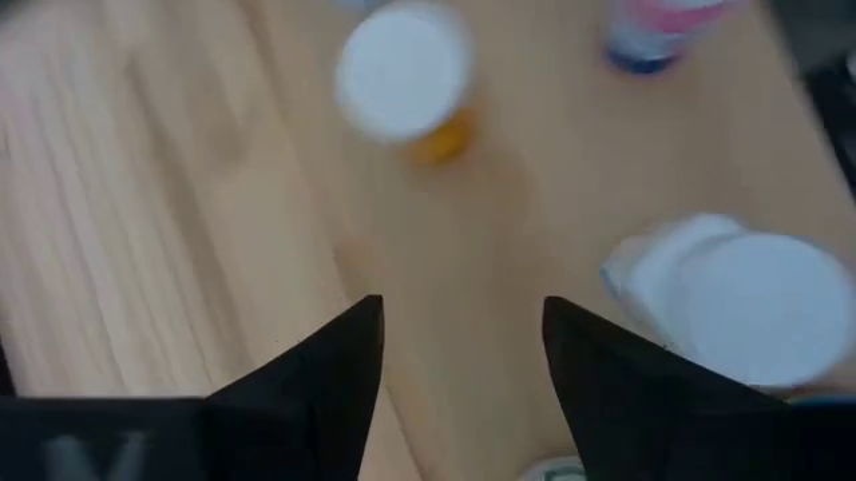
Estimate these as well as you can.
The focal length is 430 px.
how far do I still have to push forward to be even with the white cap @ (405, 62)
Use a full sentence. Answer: Depth-wise, along the approach, the white cap @ (405, 62) lies in front of the fingers by 6.5 cm.
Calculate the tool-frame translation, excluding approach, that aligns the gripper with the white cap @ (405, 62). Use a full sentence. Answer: The in-plane displacement from the gripper axis to the white cap @ (405, 62) amounts to 1.9 cm left and 6.4 cm up.
